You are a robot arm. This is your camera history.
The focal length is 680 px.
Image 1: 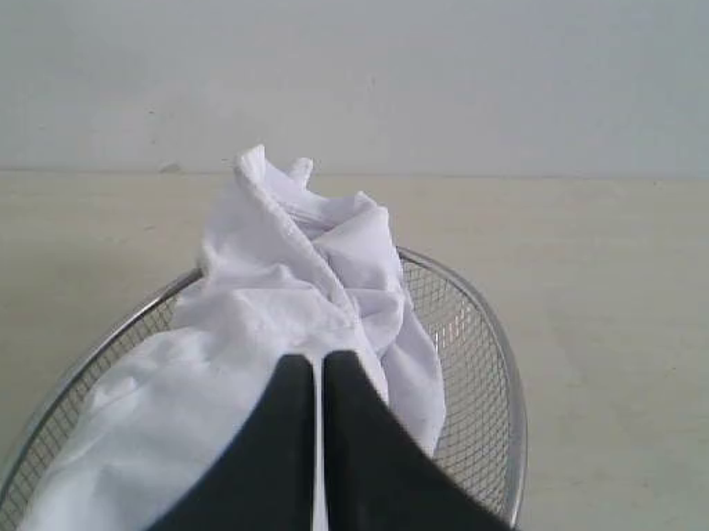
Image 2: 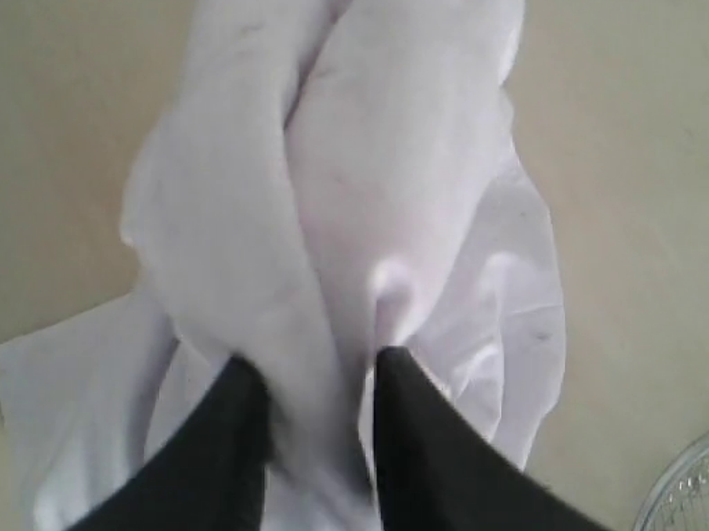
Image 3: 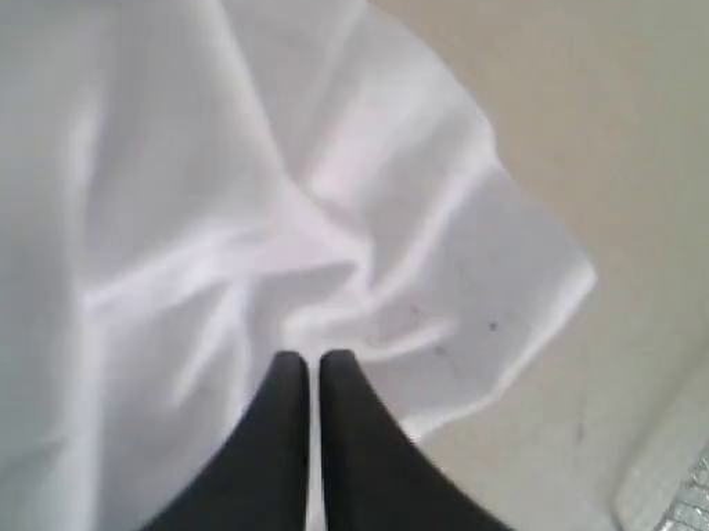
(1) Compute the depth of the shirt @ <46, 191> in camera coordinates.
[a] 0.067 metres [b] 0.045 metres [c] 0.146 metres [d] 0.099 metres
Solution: c
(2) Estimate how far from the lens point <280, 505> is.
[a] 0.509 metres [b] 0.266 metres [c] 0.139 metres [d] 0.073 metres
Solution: d
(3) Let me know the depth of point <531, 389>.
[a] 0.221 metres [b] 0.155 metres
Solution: a
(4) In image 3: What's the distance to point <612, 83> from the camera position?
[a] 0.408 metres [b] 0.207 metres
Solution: b
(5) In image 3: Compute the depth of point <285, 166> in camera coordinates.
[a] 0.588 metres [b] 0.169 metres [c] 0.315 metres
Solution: b
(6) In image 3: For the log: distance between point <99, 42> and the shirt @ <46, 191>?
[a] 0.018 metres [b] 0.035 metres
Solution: b
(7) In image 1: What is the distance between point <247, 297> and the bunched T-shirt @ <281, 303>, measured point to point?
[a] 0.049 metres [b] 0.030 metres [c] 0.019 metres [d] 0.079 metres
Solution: c
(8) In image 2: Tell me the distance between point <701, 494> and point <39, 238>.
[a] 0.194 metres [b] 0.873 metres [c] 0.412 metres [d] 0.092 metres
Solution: c
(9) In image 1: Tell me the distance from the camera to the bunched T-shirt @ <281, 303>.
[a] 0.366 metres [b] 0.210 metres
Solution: a
